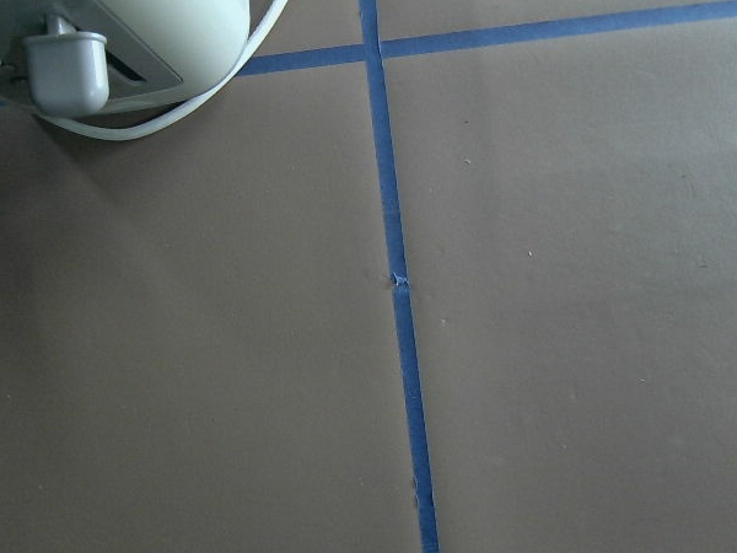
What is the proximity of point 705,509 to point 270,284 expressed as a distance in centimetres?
28.7

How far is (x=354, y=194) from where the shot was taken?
331mm

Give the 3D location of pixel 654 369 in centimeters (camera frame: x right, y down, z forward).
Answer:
(16.6, 5.4, 33.4)

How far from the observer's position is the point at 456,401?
1.099ft

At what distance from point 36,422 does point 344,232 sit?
214 mm

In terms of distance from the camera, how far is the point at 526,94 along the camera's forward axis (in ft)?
1.079

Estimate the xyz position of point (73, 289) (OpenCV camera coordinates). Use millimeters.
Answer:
(-173, 8, 333)

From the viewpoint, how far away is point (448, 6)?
32.7cm

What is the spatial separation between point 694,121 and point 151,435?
14.36 inches

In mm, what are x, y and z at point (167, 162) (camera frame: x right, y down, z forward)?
(-117, -66, 331)

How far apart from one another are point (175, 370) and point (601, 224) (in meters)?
0.262

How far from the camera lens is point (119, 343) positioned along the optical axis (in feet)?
1.097

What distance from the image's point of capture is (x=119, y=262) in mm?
333

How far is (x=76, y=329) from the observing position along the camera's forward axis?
33.4cm

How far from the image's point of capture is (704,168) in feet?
1.083

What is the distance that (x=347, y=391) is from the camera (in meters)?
0.335

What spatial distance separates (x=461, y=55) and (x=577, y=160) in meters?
0.090

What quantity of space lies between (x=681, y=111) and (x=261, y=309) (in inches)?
10.55
